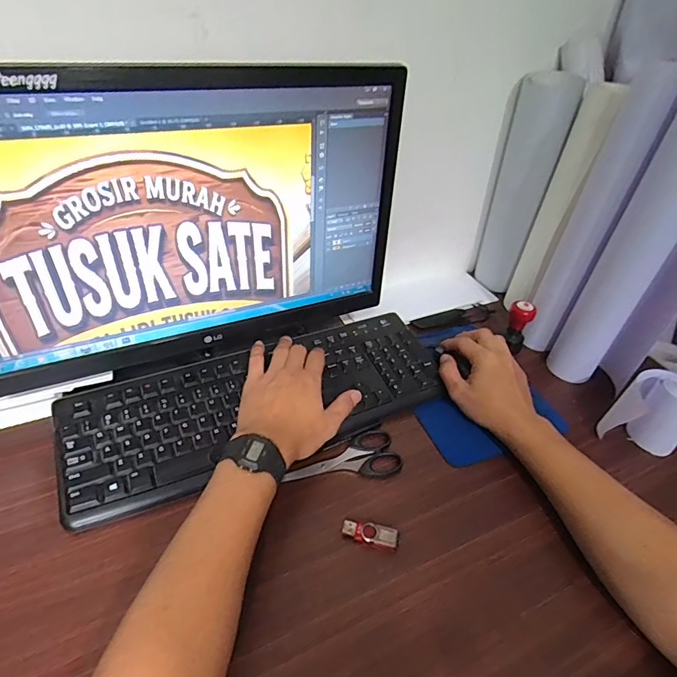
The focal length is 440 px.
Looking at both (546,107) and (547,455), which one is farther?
(546,107)

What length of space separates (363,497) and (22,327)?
35.8 centimetres

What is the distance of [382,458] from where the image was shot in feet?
1.58

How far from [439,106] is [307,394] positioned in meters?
0.54

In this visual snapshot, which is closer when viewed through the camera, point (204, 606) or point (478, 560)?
point (204, 606)

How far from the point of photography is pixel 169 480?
1.434 feet

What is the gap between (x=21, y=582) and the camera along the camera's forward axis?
0.37m

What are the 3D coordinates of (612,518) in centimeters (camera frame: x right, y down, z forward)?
(24.5, 16.1, 39.3)

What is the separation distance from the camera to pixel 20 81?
30.1 centimetres

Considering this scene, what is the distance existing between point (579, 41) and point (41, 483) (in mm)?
835

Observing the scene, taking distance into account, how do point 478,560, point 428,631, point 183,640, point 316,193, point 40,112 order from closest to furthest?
1. point 183,640
2. point 40,112
3. point 428,631
4. point 478,560
5. point 316,193

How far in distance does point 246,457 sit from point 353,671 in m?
0.18

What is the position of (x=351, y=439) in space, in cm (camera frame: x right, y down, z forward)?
(1.5, 11.4, 50.0)

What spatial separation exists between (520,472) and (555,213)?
359 millimetres

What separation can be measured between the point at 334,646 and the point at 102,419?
12.40 inches

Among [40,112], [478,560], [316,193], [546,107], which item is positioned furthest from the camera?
[546,107]

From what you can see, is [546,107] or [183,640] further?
[546,107]

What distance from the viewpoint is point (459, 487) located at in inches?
18.46

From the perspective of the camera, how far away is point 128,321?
0.44 meters

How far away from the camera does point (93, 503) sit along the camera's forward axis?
408mm

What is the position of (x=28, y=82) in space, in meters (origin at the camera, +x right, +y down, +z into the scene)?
(-0.214, -0.177, 0.303)

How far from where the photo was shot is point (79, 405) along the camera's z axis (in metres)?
0.48

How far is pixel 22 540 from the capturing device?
15.76 inches
